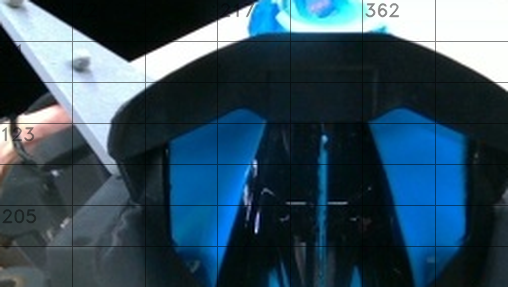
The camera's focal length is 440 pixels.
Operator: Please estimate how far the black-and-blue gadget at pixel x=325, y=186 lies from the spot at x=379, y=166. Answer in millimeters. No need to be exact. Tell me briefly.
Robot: roughly 9 mm
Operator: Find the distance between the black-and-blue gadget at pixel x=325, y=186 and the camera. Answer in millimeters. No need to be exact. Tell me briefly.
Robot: The camera is 73 mm from the black-and-blue gadget at pixel x=325, y=186.
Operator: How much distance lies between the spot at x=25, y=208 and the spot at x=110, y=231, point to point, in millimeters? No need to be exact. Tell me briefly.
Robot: 101 mm or so.
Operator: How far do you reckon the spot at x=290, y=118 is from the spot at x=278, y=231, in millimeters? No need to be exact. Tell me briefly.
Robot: approx 21 mm
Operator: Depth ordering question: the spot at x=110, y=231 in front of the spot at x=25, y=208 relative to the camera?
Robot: yes
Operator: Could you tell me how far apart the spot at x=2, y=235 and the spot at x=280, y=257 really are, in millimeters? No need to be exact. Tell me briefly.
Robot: About 110 mm apart.
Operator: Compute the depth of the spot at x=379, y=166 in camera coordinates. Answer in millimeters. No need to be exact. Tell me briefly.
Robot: 71 mm, roughly.
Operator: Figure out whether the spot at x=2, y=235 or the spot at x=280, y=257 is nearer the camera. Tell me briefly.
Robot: It looks like the spot at x=280, y=257 is nearer.
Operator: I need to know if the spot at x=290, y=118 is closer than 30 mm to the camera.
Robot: no
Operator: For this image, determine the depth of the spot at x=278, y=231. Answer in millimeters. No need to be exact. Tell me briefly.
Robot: I'd say 74 mm.
